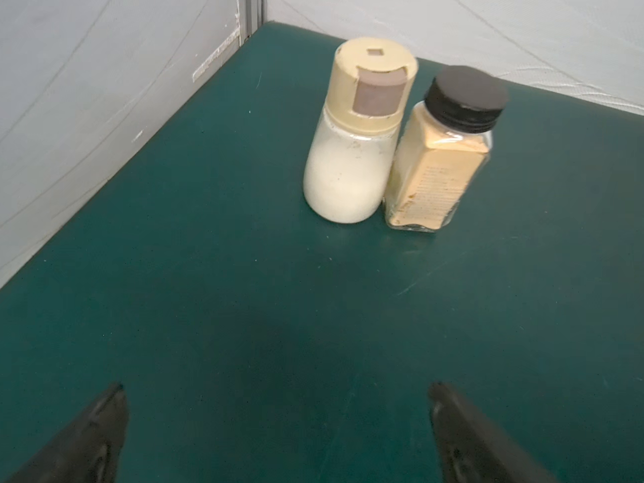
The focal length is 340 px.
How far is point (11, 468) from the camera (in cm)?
16.8
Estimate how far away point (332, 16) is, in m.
0.46
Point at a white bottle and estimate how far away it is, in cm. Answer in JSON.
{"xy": [353, 143], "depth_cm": 21.2}
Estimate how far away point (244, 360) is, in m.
0.20
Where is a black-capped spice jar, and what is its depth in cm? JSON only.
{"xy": [441, 154], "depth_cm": 20.2}
